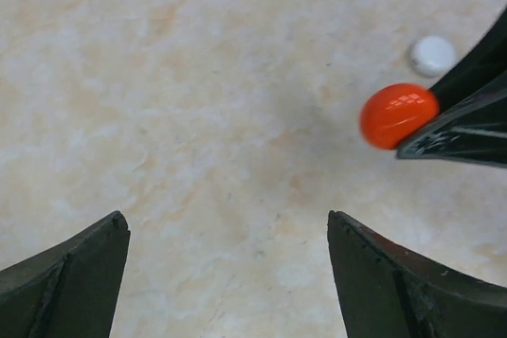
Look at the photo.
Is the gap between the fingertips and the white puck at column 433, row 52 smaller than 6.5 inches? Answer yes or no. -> No
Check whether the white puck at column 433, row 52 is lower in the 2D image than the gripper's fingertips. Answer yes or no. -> No
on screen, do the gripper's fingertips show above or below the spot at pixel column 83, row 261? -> Above
